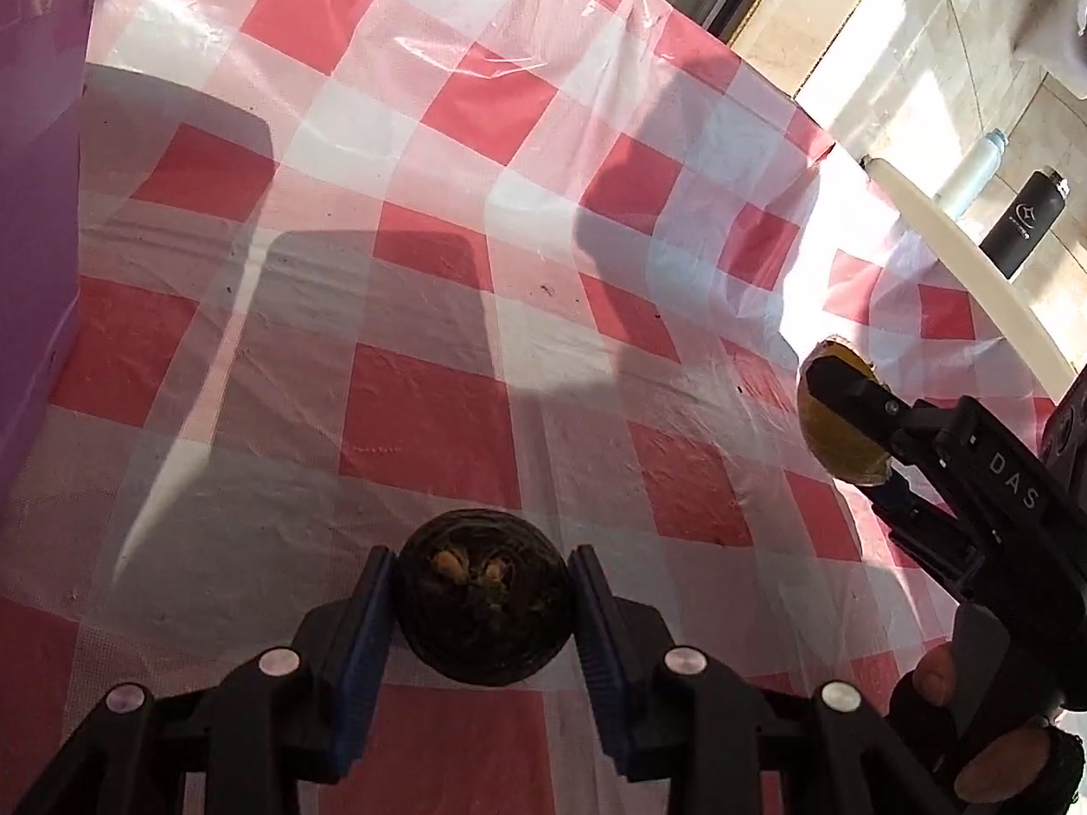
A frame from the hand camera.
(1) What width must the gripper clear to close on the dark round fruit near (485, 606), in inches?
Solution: 1.4
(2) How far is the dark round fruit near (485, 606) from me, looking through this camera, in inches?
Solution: 4.0
